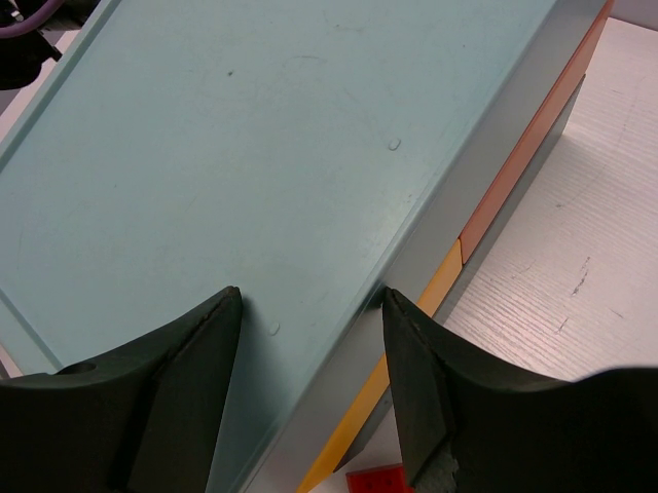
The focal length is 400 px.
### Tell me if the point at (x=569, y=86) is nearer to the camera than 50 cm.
Yep

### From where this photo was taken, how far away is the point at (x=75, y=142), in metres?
0.208 m

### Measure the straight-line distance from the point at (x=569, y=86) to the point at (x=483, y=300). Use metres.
0.173 m

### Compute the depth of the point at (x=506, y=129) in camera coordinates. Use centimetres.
17.1 cm

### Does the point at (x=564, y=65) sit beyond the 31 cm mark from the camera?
Nope

